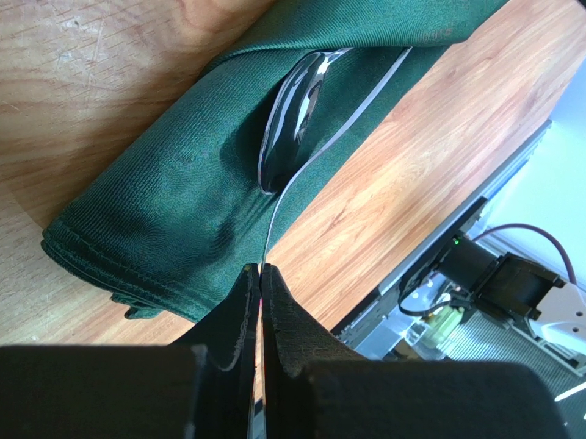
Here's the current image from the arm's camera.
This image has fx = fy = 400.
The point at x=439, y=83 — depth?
23.8 cm

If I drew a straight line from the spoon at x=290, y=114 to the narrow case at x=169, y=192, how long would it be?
4.7 cm

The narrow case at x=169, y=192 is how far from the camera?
11.2 cm

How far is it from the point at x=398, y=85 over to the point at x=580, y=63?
52.6 cm

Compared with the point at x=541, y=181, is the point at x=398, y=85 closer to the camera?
yes

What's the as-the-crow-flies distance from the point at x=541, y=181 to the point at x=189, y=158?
82.5 cm

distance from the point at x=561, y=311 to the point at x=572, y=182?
36.5 cm

